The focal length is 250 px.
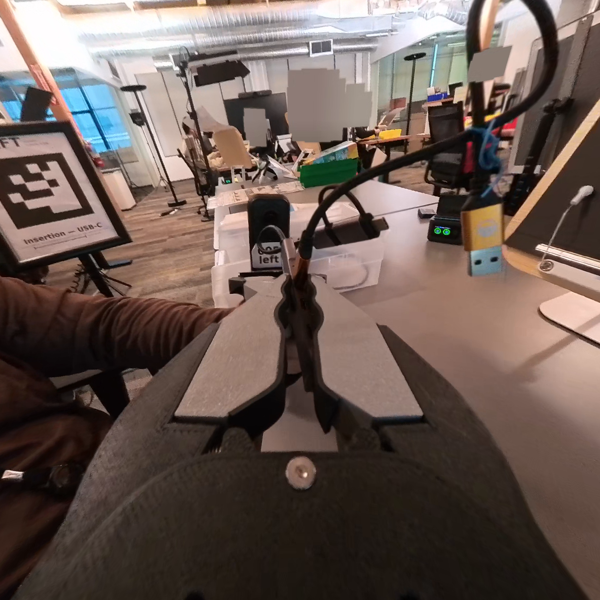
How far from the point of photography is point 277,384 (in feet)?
0.24

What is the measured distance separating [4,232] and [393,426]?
0.86 meters

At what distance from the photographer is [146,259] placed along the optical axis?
9.384 ft

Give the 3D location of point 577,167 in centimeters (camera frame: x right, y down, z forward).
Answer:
(31.6, -15.1, 28.6)

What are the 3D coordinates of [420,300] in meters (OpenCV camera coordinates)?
(0.195, 0.001, 0.407)

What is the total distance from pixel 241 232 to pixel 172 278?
2078 millimetres

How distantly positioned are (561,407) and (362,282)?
286 mm

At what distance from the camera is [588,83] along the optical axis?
552 mm

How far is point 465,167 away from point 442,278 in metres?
2.40

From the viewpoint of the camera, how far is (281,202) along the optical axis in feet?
0.87

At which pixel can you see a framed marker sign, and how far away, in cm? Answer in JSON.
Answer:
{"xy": [48, 188], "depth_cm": 59.9}

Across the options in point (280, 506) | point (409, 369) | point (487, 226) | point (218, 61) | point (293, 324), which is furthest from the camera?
point (218, 61)

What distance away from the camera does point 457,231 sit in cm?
53.7

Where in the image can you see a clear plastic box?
(357, 266)

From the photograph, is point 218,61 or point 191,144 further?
point 191,144

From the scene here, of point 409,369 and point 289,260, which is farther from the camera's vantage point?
point 289,260

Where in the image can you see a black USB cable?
[373,175]

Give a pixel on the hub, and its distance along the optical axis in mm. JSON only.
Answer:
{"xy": [350, 232], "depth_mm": 149}

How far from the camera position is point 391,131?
13.509 feet

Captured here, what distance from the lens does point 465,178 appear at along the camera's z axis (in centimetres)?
227.2

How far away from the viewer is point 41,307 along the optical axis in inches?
13.33
